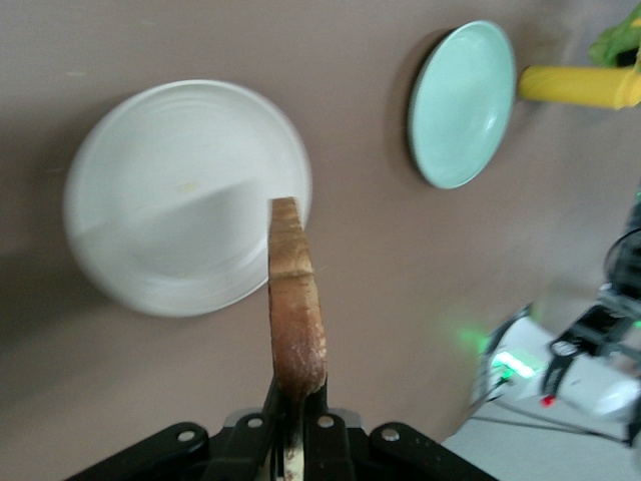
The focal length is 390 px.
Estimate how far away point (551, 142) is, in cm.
71.6
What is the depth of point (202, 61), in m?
0.303
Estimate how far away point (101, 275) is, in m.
0.311
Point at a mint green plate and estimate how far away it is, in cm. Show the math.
Location: (466, 82)
Opposite edges: (442, 187), (479, 21)
Size in pixels = sqrt((479 - 442)^2 + (187 - 21)^2) = 170 px
True size ≈ 19.6 cm
Distance = focal length * true size / size in pixels = 390 * 19.6 / 170 = 45.0 cm
